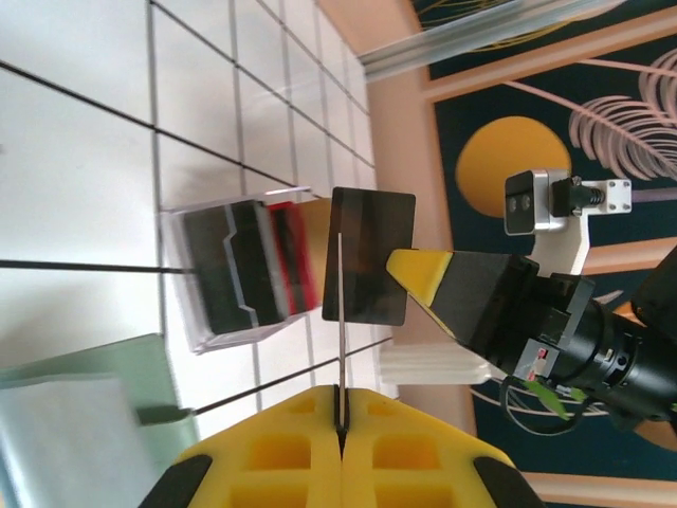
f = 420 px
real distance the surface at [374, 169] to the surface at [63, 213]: 23.9 inches
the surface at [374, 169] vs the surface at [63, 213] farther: The surface at [374, 169]
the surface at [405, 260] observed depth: 10.2 inches
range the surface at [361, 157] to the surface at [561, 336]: 20.7 inches
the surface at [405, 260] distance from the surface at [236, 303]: 4.8 inches
